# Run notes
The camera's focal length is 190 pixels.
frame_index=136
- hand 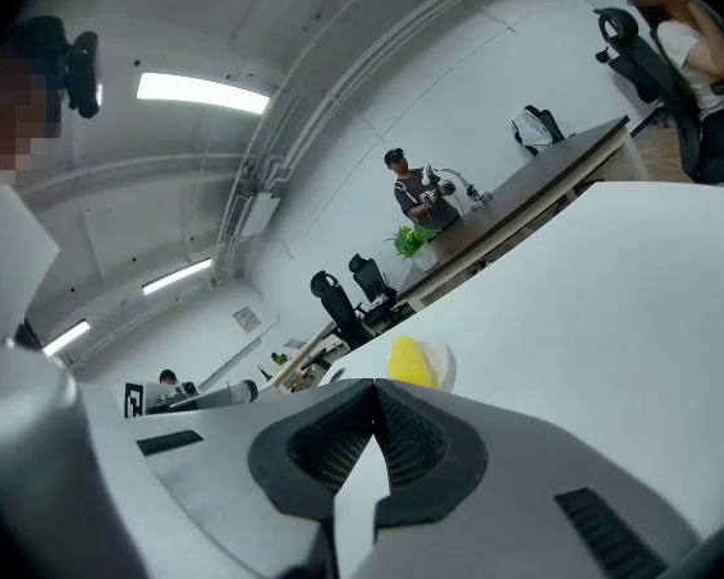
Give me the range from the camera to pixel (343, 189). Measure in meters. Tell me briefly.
The camera sees pixel (343, 189) at a depth of 2.78 m.
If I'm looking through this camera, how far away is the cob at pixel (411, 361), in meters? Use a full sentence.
The cob at pixel (411, 361) appears at a camera distance of 0.24 m.
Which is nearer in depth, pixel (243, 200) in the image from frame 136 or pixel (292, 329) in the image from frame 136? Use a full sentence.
Comparing pixel (243, 200) in the image from frame 136 and pixel (292, 329) in the image from frame 136, the smaller distance from the camera belongs to pixel (243, 200) in the image from frame 136.
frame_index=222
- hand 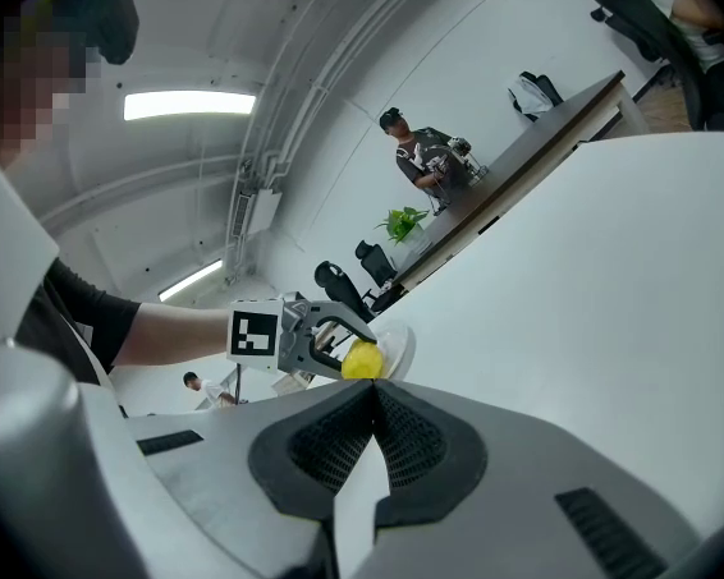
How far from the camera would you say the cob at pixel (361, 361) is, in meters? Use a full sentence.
The estimated depth of the cob at pixel (361, 361) from the camera is 0.23 m.
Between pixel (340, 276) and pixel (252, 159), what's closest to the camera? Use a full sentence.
From the camera's viewpoint, the closer of pixel (340, 276) and pixel (252, 159) is pixel (340, 276).
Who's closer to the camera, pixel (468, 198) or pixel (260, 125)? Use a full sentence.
Of pixel (468, 198) and pixel (260, 125), the camera is closer to pixel (468, 198).
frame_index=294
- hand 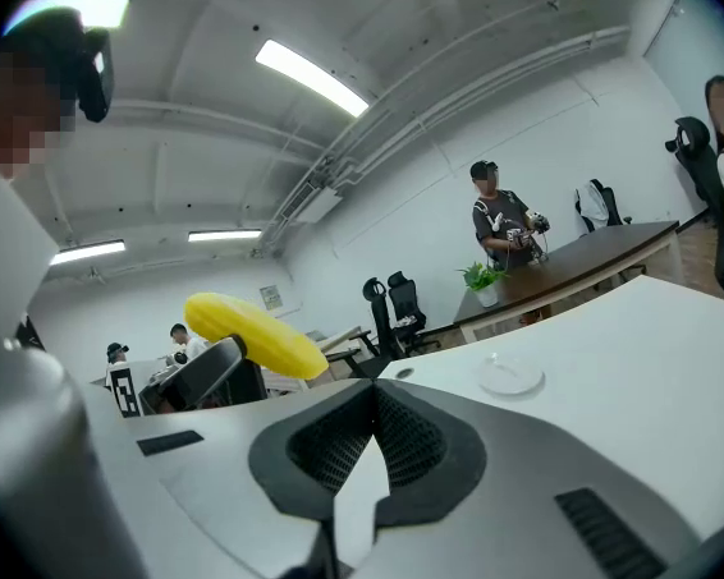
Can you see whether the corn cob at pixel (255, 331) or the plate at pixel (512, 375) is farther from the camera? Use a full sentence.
Of the pair the corn cob at pixel (255, 331) and the plate at pixel (512, 375), the one farther out is the plate.
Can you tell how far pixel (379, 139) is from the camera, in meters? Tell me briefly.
The z-distance from the camera to pixel (379, 139) is 2.59 m.
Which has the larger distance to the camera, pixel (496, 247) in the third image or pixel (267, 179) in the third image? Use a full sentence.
When pixel (496, 247) in the third image and pixel (267, 179) in the third image are compared by camera distance, the farther is pixel (267, 179) in the third image.
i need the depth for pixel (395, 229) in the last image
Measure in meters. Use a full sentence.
Pixel (395, 229) in the last image lies at roughly 3.09 m from the camera.
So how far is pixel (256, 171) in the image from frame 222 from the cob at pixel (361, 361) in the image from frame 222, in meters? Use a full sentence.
The vector from pixel (256, 171) in the image from frame 222 to the cob at pixel (361, 361) in the image from frame 222 has a length of 3.52 m.
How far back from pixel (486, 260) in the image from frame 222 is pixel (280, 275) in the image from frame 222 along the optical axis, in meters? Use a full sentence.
From the camera, pixel (280, 275) in the image from frame 222 is more distant than pixel (486, 260) in the image from frame 222 by 4.33 m.
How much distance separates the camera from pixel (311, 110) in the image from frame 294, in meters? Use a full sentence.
In camera coordinates, pixel (311, 110) in the image from frame 294 has a depth of 2.03 m.
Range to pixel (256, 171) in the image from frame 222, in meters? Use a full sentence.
The distance from the camera to pixel (256, 171) in the image from frame 222 is 2.62 m.
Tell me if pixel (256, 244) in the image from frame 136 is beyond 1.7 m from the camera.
Yes
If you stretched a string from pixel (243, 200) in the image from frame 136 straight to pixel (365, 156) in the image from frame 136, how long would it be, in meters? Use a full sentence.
The segment joining pixel (243, 200) in the image from frame 136 and pixel (365, 156) in the image from frame 136 has a length of 1.90 m.
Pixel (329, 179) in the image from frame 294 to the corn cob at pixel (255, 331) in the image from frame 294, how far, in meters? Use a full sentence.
The vector from pixel (329, 179) in the image from frame 294 to the corn cob at pixel (255, 331) in the image from frame 294 has a length of 3.40 m.
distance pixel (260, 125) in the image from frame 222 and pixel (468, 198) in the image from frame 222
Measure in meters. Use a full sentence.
The straight-line distance between pixel (260, 125) in the image from frame 222 and pixel (468, 198) in the image from frame 222 is 3.09 m.
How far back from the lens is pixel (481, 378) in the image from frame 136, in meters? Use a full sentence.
Along the camera's viewing axis, pixel (481, 378) in the image from frame 136 is 0.19 m out.
